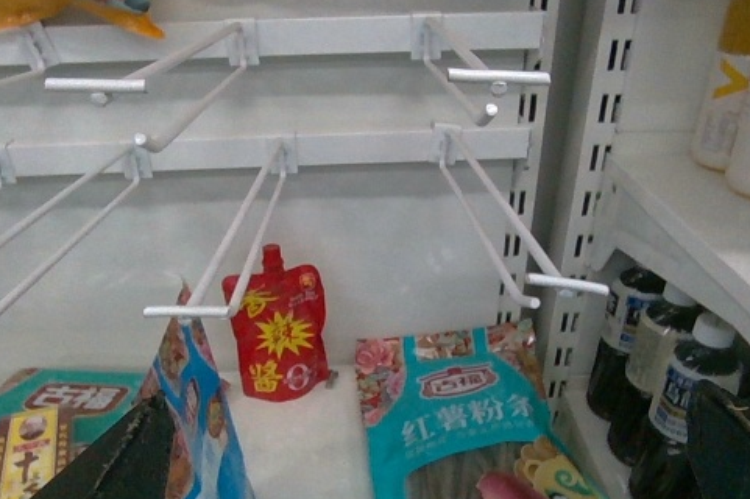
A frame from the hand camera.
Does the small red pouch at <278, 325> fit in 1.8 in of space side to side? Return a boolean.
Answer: False
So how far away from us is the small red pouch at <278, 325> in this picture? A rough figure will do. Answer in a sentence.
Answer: Along the camera's viewing axis, the small red pouch at <278, 325> is 25 in out.
